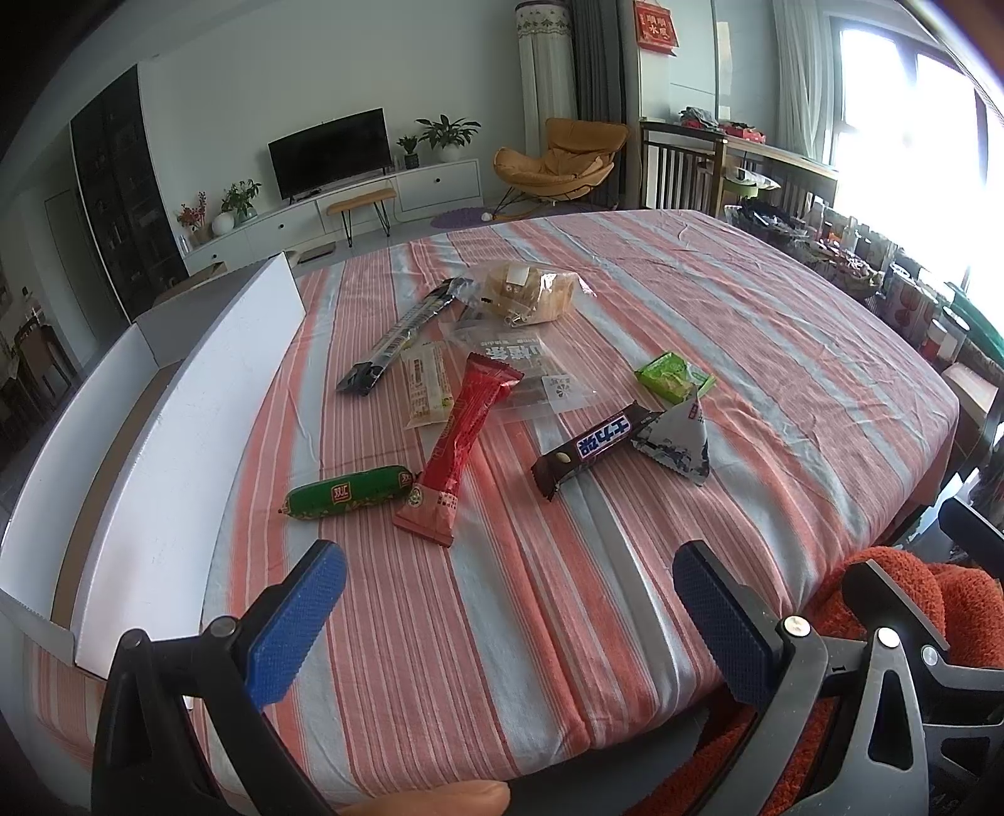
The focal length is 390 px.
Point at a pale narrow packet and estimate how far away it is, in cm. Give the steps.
Position in the image: (427, 386)
Edges: (406, 388), (451, 384)
Apparent size = √((451 − 406)² + (388 − 384)²) = 45 px
True size ≈ 3.9 cm
Depth = focal length × true size ÷ apparent size = 390 × 3.9 ÷ 45 = 33.8 cm
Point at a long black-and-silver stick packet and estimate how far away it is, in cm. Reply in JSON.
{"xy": [408, 333], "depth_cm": 38.6}
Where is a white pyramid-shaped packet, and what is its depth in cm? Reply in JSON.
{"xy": [675, 443], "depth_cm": 24.9}
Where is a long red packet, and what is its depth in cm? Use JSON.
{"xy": [465, 440], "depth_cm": 24.6}
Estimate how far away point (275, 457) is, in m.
0.294
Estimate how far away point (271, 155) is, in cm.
196.3
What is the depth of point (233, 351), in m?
0.296
